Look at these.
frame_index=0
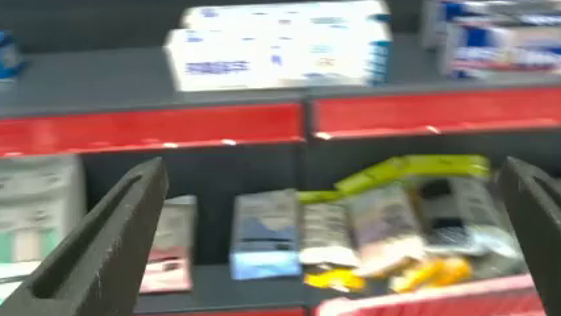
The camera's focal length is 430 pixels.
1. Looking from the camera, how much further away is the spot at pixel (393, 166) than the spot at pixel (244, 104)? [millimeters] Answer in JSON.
{"estimate_mm": 398}
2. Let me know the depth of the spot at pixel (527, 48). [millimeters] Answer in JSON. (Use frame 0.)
{"estimate_mm": 451}
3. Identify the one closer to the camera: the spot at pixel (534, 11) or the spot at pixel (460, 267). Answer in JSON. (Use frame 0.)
{"estimate": "spot at pixel (534, 11)"}
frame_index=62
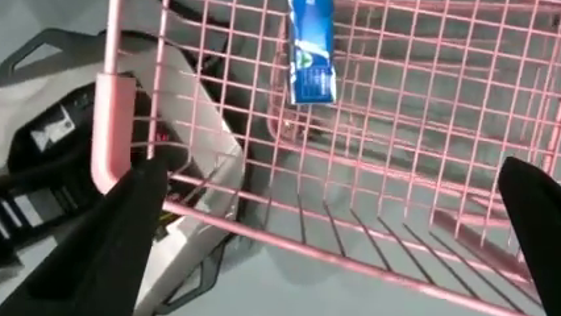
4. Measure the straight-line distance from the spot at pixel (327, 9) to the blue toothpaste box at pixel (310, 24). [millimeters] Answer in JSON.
{"estimate_mm": 17}
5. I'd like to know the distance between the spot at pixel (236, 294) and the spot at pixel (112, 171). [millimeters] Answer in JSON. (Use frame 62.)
{"estimate_mm": 762}
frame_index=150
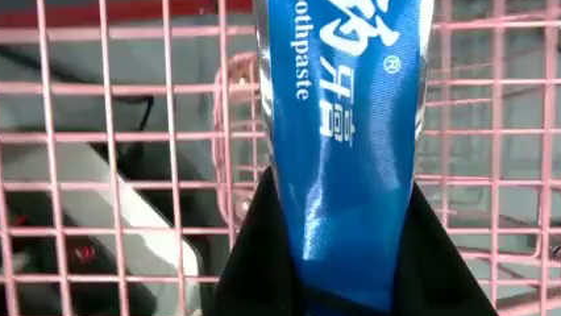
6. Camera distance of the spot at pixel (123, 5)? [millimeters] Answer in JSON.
{"estimate_mm": 732}
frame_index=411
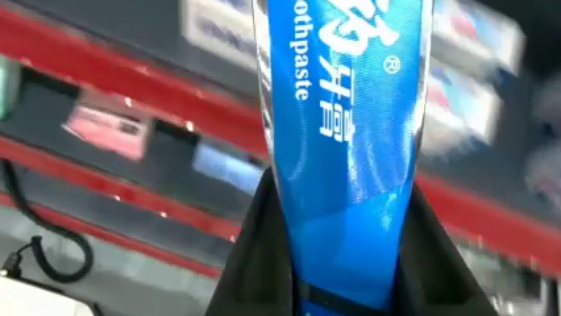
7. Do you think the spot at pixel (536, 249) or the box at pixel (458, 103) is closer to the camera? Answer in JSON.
{"estimate": "box at pixel (458, 103)"}
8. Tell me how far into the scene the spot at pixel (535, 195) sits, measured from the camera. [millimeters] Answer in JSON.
{"estimate_mm": 336}
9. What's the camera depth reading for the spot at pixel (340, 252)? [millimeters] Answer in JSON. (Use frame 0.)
{"estimate_mm": 749}
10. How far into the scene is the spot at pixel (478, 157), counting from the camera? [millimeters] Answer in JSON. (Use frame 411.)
{"estimate_mm": 333}
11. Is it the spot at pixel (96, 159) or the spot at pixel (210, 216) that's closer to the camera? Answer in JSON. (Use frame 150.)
{"estimate": "spot at pixel (96, 159)"}
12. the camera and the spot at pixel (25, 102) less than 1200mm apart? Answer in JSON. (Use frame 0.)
{"estimate": true}
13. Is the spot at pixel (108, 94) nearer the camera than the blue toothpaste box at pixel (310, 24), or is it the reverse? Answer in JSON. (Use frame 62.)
{"estimate": "spot at pixel (108, 94)"}
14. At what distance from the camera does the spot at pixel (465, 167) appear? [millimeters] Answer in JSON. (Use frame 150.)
{"estimate_mm": 768}
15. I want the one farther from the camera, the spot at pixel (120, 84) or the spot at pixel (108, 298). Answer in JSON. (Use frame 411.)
{"estimate": "spot at pixel (108, 298)"}
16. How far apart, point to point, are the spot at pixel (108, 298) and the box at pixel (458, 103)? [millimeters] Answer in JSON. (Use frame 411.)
{"estimate_mm": 1065}
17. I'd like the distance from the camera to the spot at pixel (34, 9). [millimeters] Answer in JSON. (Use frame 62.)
{"estimate_mm": 1080}
